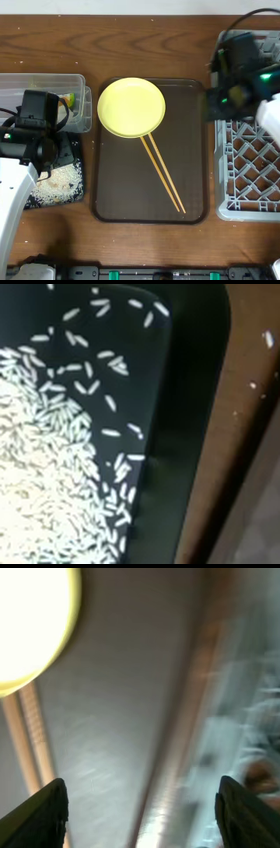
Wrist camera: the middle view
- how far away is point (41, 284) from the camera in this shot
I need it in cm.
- 21.9 centimetres.
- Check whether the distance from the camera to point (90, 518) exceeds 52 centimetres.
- No.
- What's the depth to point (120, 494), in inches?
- 9.2 inches.
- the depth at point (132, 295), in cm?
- 22.6 centimetres.
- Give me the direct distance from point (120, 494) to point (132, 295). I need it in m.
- 0.078 metres.
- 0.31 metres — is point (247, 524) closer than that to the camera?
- Yes.
